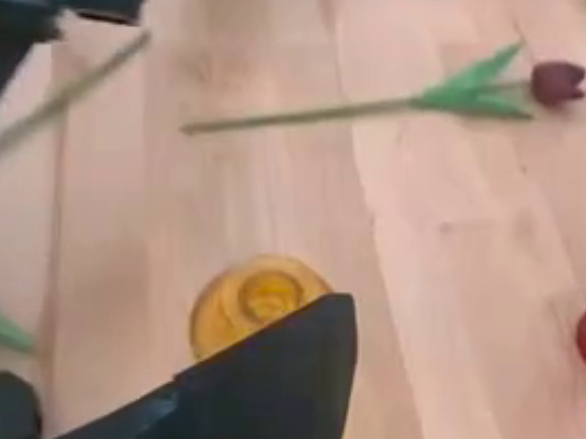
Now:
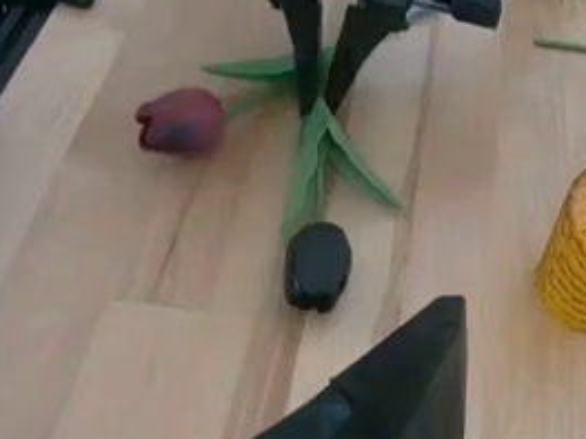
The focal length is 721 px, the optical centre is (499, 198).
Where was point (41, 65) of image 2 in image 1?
out of view
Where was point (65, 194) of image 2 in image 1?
out of view
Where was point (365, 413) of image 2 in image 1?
on the gripper
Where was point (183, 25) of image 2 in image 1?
out of view
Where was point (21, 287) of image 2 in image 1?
out of view
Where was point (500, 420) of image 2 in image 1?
out of view
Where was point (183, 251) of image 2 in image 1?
out of view
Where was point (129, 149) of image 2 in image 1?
out of view
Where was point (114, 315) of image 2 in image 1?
out of view
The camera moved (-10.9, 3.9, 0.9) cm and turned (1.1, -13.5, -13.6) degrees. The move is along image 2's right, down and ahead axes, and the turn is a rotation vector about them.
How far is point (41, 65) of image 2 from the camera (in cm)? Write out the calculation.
Same point in image 1: out of view, so can't triangulate
Depth by eye ≈ 40.6 cm
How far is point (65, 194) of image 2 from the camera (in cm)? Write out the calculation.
Same point in image 1: out of view, so can't triangulate
Depth by eye ≈ 36.6 cm
